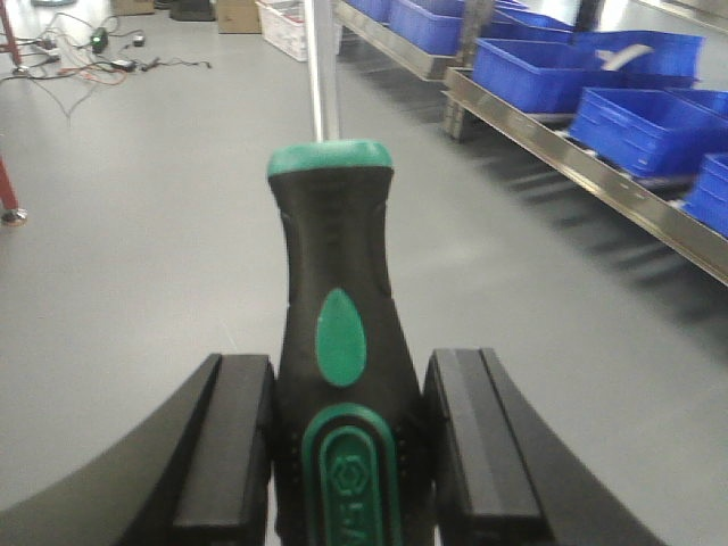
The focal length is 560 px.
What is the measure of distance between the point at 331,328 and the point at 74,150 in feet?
8.082

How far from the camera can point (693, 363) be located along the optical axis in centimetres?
158.1

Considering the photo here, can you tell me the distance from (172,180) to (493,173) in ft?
4.228

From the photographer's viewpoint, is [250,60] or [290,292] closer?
[290,292]

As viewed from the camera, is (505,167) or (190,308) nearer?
(190,308)

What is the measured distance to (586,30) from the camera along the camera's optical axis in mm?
2483

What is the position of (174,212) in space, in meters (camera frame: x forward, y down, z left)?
(1.988, -0.128, 0.622)

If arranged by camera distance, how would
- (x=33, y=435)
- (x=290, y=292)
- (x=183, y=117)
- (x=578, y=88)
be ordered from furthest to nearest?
(x=183, y=117) > (x=578, y=88) > (x=33, y=435) > (x=290, y=292)

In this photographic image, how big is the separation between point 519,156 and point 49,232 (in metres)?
1.861

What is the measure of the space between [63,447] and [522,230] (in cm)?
156.6

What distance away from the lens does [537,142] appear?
189.8 centimetres

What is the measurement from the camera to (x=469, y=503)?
75 millimetres

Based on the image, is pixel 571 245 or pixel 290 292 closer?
pixel 290 292

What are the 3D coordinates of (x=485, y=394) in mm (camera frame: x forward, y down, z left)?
(98, 25, -23)

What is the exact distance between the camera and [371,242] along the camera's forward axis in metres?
0.113

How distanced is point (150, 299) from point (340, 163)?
1.641 meters

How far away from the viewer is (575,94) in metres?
2.023

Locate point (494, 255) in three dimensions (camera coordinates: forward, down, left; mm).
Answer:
(1911, 24, -487)

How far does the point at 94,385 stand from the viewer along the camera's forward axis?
4.583 feet

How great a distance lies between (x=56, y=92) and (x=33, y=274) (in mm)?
1364

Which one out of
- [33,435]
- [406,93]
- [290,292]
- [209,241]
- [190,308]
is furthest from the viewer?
[406,93]

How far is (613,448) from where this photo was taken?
1.354 metres

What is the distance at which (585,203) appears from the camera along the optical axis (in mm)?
2201
